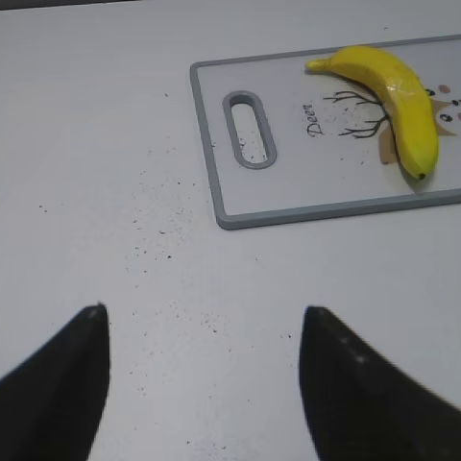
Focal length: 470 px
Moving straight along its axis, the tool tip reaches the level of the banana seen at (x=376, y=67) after 39 centimeters.
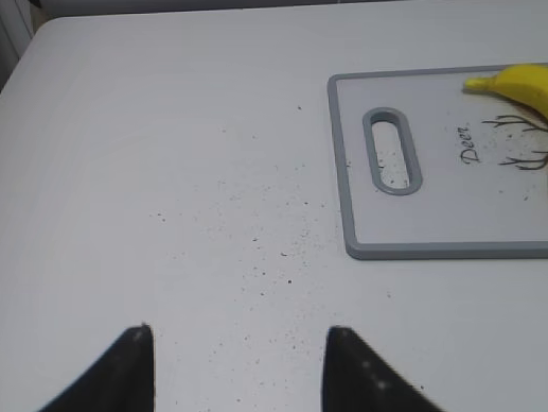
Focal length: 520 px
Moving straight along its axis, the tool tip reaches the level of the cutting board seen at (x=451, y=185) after 31 centimeters.
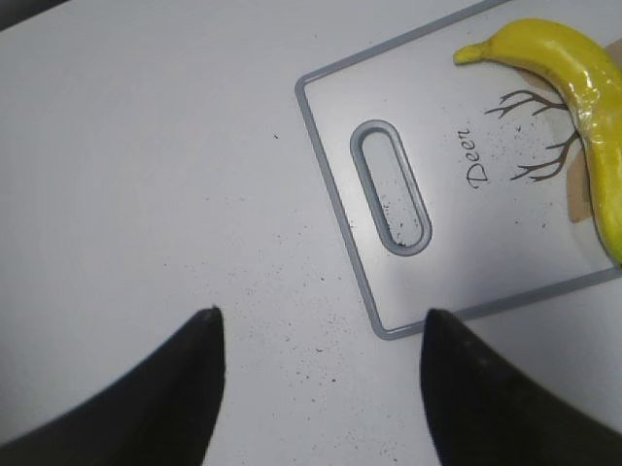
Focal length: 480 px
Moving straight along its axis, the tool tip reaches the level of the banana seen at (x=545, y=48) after 24 centimeters.
